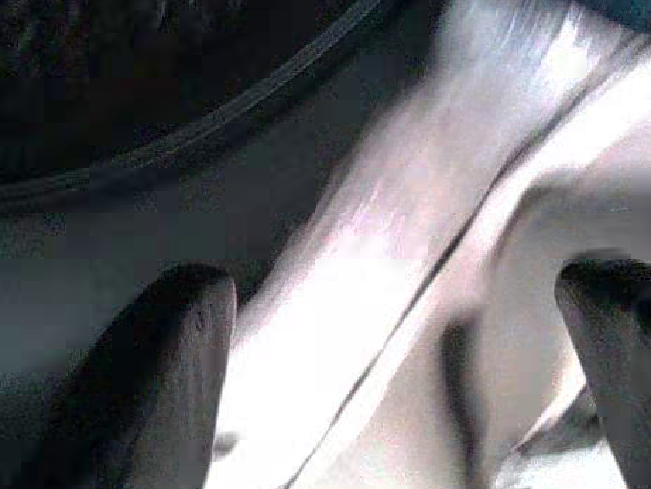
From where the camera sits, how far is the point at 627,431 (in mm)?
78

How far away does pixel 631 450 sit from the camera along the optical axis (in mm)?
78

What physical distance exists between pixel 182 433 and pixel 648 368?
0.198 ft

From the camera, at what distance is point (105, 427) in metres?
0.061

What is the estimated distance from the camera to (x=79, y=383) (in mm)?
67

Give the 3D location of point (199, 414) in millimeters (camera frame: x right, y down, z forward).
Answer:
(-18, 24, 84)

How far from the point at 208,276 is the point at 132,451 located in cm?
3.5

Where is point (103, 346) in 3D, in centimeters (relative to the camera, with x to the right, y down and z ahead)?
(-2.7, 1.2, 7.2)

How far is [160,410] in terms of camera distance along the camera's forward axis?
0.219 ft

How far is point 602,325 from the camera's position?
83 millimetres

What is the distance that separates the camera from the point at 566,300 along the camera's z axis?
98mm

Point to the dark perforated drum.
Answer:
[65, 10]

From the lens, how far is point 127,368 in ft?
0.218
